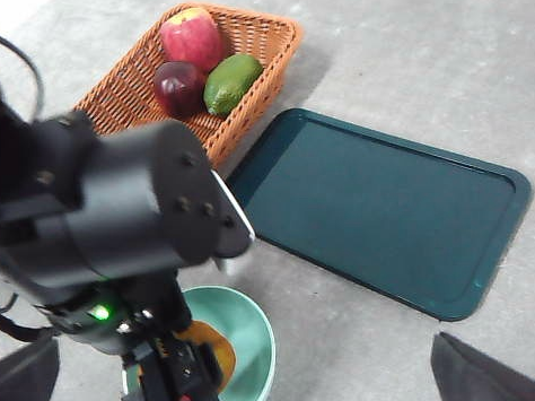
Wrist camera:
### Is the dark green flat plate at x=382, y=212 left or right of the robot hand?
right

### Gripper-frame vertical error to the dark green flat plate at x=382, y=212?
down by 8.7 cm

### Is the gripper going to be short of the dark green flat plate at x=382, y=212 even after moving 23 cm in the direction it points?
yes

